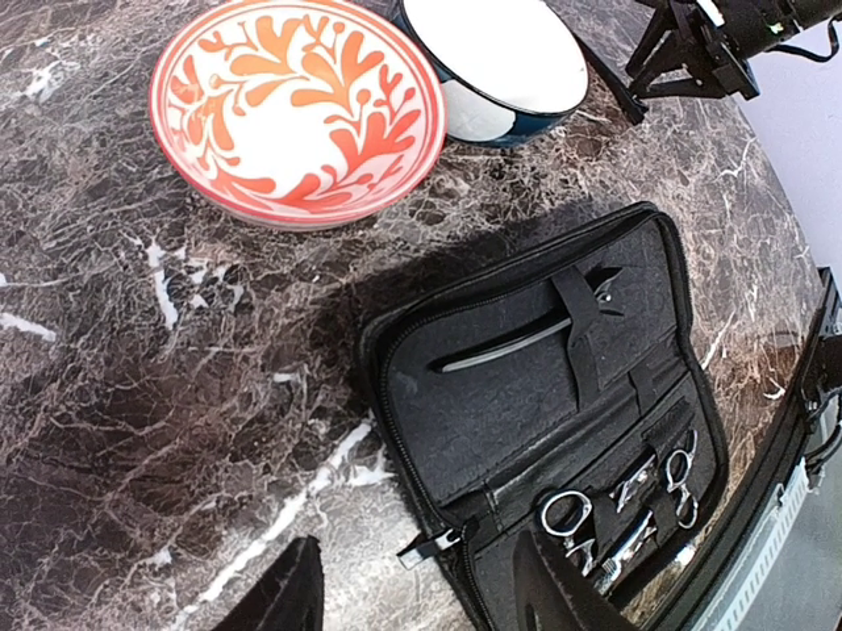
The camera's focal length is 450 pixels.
Prompt: Does the end effector need a leftward or rightward shift to align with the orange-patterned bowl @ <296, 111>? Reply in plain English.
Response: Left, that's it.

Prompt: Approach-axis distance from fingertips to the black case @ <557, 414>, please. Reply in plain English.
Response: It's 11.5 cm.

Prompt: Distance from the jaw tips to the orange-patterned bowl along the approach axis? Reply in plain English.
Response: 15.3 cm forward.

Prompt: what sideways move puts the gripper in line with the black case @ <557, 414>? Reply in plain English.
Response: Just about 7.1 cm to the right.

